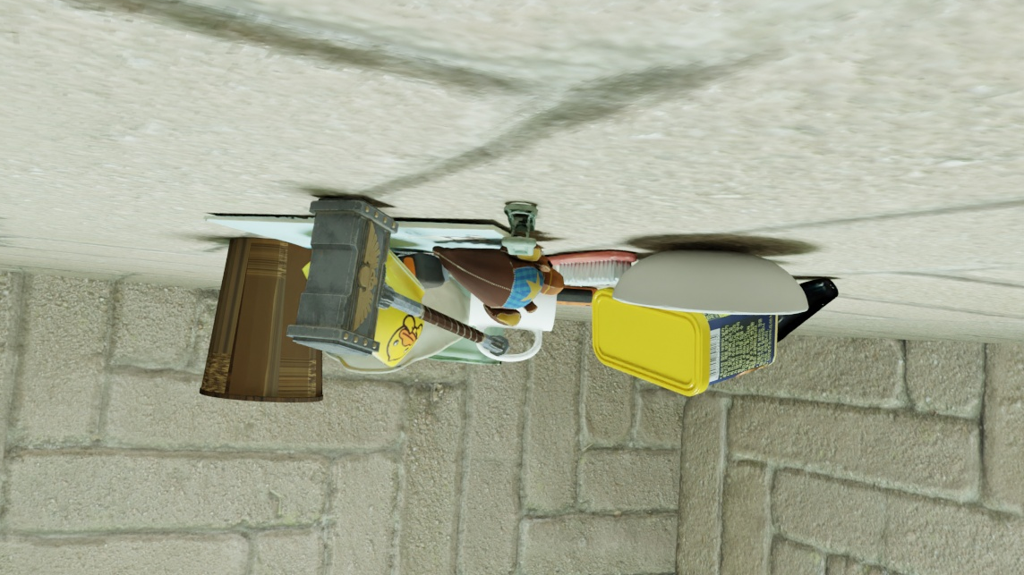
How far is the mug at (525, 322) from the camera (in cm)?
89.9
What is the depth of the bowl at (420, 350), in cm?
95.1
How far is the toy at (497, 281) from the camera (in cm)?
68.6
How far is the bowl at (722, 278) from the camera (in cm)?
65.7
